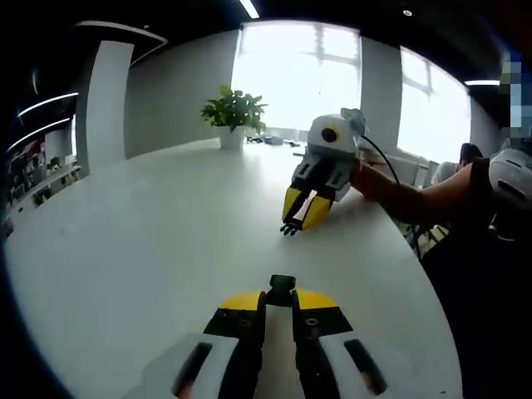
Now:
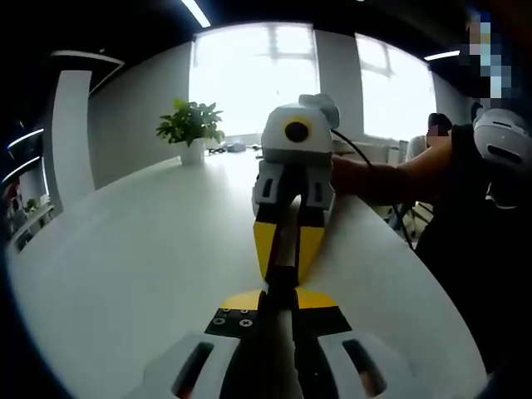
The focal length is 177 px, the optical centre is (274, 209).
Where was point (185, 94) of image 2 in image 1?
[228, 80]
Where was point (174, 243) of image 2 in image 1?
[223, 214]
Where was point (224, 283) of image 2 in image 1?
[268, 249]
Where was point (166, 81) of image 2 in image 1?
[210, 65]
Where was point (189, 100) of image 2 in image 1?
[232, 87]
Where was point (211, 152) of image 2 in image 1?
[249, 140]
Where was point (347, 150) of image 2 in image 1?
[378, 160]
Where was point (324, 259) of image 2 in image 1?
[344, 246]
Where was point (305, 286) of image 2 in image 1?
[328, 260]
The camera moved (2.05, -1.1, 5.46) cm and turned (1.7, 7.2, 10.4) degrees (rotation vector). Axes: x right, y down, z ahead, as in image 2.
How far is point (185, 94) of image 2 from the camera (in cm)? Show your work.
Same point in image 1: (228, 80)
Lens distortion: too large to triangulate
Estimated depth ≈ 173.6 cm
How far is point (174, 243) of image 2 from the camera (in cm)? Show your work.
Same point in image 1: (223, 214)
Lens distortion: too large to triangulate
Estimated depth ≈ 19.8 cm
